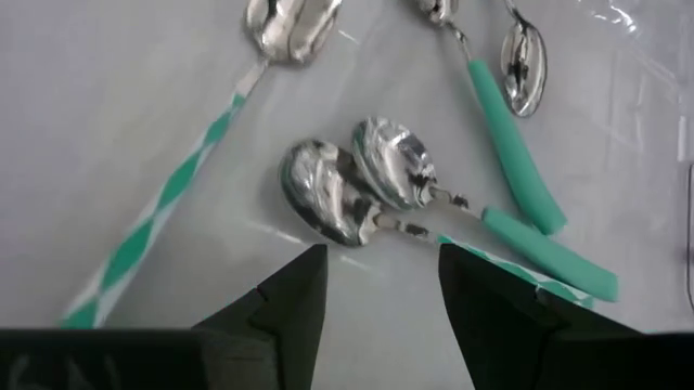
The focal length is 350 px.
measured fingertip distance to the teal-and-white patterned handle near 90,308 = 95 millimetres.
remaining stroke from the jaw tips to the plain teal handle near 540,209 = 87 millimetres.
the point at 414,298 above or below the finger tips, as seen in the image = Below.
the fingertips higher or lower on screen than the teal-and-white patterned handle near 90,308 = Higher.
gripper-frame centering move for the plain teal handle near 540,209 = 98 millimetres to the right; 21 millimetres down.
